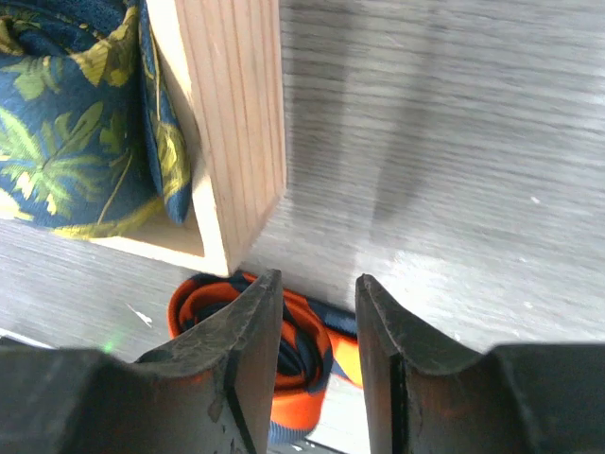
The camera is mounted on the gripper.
**Question:** At what distance from the camera does point (576,74) appear, in cm?
**Answer:** 10 centimeters

**Question:** If I drew a straight line from point (472,86) to point (423,335), how long would it be, in cm?
**Answer:** 7 centimeters

**Question:** Please identify which of point (243,87) and point (35,306) is nearest the camera.
**Answer:** point (243,87)

**Question:** Depth reading at point (199,303), in cm?
**Answer:** 20 centimeters

**Question:** Camera-to-point (423,335) range, in cm?
**Answer:** 9 centimeters

**Question:** At what distance from the camera does point (472,86) appear, in cm?
**Answer:** 11 centimeters

**Question:** How far is point (115,182) from point (199,303), in cm?
**Answer:** 12 centimeters

